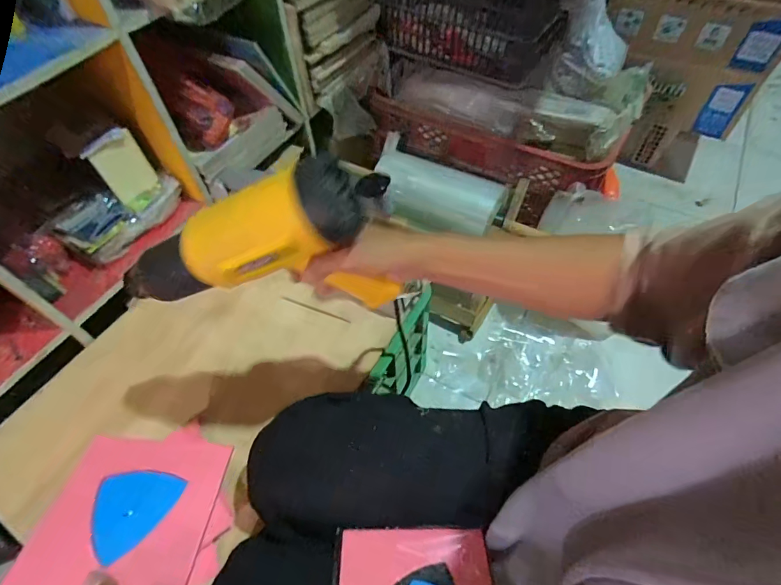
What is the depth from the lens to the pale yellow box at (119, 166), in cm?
66.4
